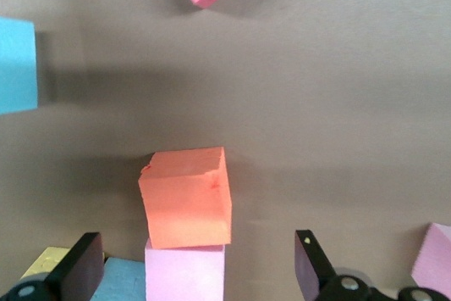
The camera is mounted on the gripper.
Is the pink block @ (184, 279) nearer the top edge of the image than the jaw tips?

no

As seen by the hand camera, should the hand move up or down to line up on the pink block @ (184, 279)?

down

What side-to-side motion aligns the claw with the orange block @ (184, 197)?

left by 1.5 centimeters

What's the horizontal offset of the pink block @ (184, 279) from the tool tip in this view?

left by 1.7 centimeters

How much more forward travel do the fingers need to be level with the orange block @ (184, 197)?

7.3 centimeters

